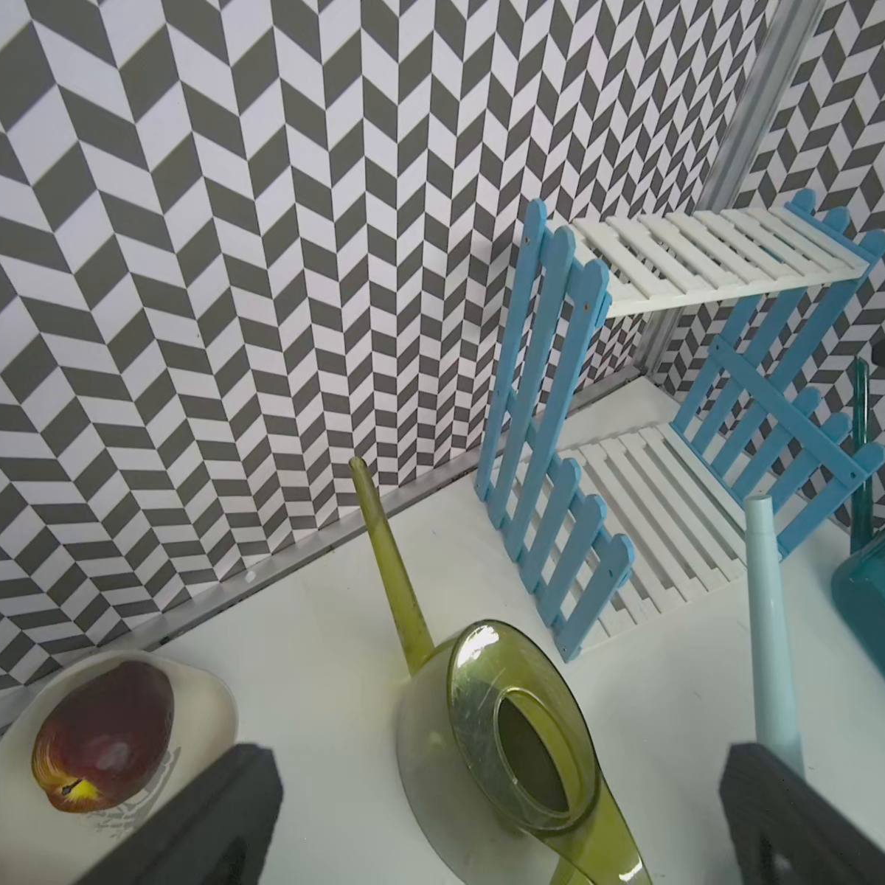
distance left right from fingers to the small dish at (204, 703)?
Options: right 0.198 m | left 0.198 m
Answer: left 0.198 m
How far must the jaws travel forward to reach the level of the small dish at (204, 703)?
Options: 0.202 m | 0.409 m
Answer: 0.202 m
